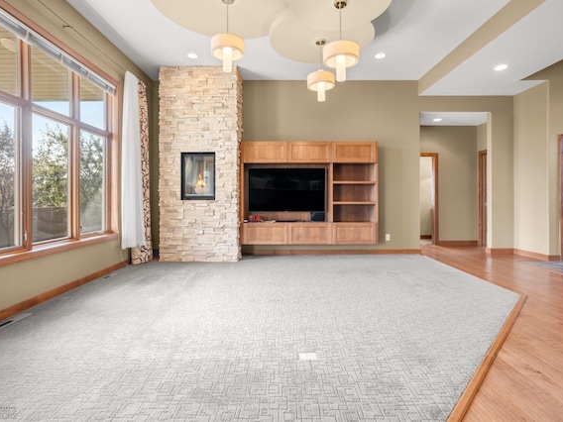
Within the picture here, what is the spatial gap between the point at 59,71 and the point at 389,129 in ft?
17.8

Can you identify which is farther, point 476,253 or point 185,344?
point 476,253

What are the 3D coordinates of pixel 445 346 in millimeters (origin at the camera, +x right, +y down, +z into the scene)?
(1164, 962, 2194)

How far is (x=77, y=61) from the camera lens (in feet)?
12.2

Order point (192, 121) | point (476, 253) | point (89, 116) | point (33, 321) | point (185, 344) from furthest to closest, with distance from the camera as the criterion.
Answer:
point (476, 253), point (192, 121), point (89, 116), point (33, 321), point (185, 344)

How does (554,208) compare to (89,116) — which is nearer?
(89,116)

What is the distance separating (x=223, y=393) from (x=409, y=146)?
5.84 metres

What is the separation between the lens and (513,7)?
11.8ft

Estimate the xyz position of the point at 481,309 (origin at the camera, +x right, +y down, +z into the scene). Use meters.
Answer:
(1.90, 0.94, 2.94)

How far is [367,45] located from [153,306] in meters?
4.21

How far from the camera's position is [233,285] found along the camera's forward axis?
374 centimetres

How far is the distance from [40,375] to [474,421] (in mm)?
2351

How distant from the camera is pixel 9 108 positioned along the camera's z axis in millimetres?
2870

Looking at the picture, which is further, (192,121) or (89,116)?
(192,121)

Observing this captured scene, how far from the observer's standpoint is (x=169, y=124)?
532 centimetres

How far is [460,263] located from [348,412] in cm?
470

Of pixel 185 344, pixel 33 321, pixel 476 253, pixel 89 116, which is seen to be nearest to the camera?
pixel 185 344

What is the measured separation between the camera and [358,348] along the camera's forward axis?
7.03 ft

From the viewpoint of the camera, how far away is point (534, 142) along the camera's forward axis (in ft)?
18.9

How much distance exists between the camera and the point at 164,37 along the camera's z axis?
4.38 meters

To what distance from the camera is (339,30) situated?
11.9 feet

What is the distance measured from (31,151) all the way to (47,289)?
57.7 inches

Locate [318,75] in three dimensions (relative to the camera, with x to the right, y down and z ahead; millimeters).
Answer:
(477, -1749, 3956)
